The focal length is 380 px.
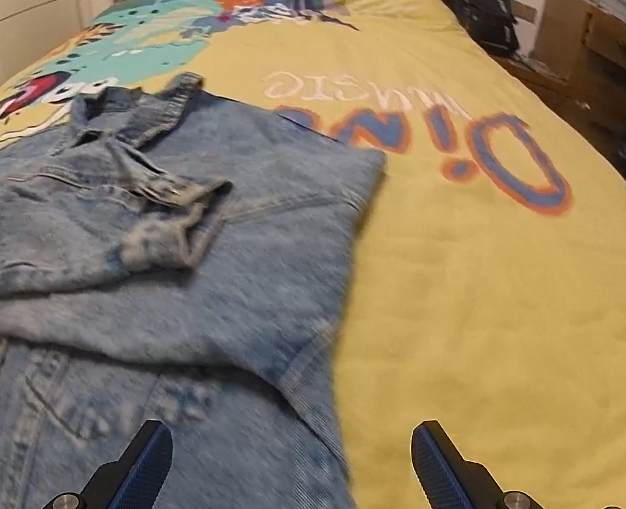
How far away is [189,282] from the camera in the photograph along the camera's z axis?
207mm

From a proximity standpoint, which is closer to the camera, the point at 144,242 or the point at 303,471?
the point at 303,471

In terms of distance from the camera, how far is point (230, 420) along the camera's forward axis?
0.156m

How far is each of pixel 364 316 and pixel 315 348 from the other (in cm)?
4.4

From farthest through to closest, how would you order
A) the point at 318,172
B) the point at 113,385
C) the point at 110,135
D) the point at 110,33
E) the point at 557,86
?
the point at 557,86
the point at 110,33
the point at 110,135
the point at 318,172
the point at 113,385

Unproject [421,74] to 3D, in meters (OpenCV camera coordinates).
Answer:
(0.185, -0.314, 0.576)

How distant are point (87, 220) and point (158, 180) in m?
0.064

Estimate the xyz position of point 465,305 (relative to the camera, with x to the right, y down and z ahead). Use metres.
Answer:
(0.095, 0.029, 0.218)

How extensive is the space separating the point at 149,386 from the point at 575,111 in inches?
70.92

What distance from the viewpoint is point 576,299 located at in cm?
22.9

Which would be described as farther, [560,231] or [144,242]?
[560,231]

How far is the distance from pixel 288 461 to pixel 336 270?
0.103 m

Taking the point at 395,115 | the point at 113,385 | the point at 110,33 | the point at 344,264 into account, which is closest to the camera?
the point at 113,385

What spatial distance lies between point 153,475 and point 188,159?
0.272 metres

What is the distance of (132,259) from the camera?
20.5 cm

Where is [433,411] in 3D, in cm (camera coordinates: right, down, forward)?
(6.2, 7.6, 17.0)

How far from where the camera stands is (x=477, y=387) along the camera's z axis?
18.0 centimetres

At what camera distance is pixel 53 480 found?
4.89 inches

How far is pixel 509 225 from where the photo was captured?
0.279m

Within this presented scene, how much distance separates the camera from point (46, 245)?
23.5 centimetres

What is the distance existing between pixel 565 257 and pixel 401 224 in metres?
0.145

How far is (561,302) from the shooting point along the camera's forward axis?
225 millimetres

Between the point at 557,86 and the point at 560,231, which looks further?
the point at 557,86
